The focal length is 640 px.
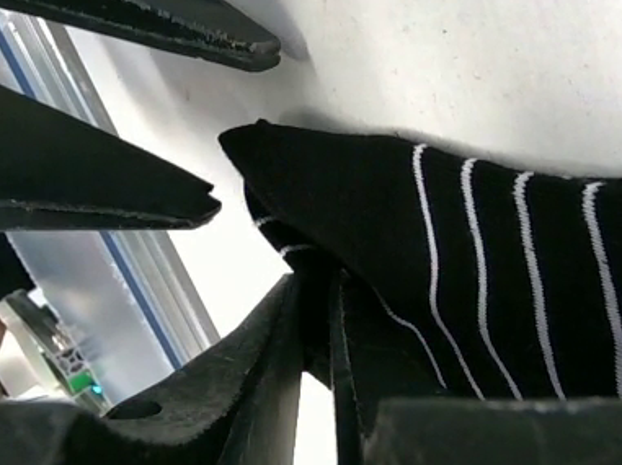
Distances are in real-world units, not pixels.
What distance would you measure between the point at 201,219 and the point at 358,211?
37 millimetres

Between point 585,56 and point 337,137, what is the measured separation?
0.176 feet

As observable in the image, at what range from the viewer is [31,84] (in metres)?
0.30

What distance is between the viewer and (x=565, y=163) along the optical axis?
91mm

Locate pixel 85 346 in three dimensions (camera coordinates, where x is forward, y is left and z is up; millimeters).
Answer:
(668, 229, -116)

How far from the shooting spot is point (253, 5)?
133 mm

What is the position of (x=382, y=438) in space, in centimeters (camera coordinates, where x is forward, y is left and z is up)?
(4.0, -0.4, -1.3)

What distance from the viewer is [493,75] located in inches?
3.66

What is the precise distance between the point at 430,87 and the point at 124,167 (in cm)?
7.3

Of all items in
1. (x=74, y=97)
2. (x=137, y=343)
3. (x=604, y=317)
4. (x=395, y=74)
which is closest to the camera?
(x=604, y=317)

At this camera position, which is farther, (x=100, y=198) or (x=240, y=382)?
(x=100, y=198)

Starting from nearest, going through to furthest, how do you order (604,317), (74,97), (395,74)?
1. (604,317)
2. (395,74)
3. (74,97)

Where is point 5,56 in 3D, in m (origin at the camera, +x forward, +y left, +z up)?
(0.296, 0.140, 0.081)

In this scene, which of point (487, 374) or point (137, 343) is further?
point (137, 343)

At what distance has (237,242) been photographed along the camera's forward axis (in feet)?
0.68

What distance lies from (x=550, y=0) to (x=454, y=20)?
0.02m

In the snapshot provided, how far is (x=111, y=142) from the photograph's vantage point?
150 mm

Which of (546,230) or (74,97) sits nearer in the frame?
(546,230)

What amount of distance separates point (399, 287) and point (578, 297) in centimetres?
3.9

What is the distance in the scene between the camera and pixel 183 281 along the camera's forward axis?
0.28 m

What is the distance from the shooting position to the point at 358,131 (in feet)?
0.41

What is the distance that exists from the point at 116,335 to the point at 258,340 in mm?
391

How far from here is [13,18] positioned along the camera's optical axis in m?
0.27
